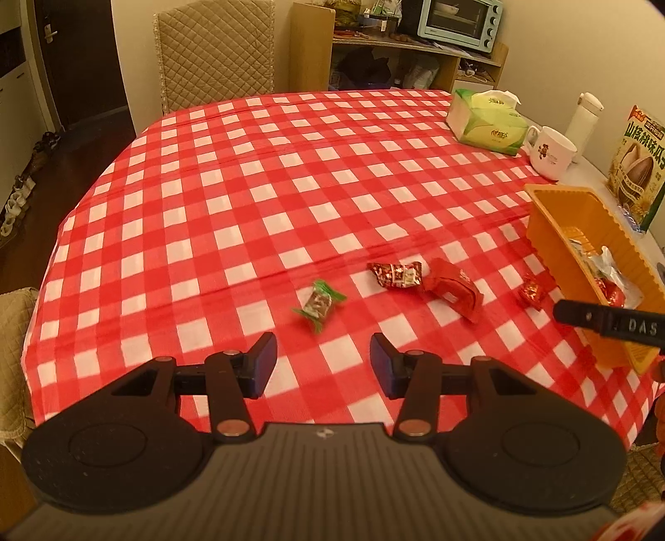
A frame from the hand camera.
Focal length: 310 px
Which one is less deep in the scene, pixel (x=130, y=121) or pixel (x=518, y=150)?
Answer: pixel (x=518, y=150)
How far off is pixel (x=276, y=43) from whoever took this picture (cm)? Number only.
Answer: 108.5
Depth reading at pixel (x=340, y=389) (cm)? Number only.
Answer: 22.8
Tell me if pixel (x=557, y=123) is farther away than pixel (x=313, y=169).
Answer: Yes
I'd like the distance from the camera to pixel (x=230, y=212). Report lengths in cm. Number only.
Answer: 33.9
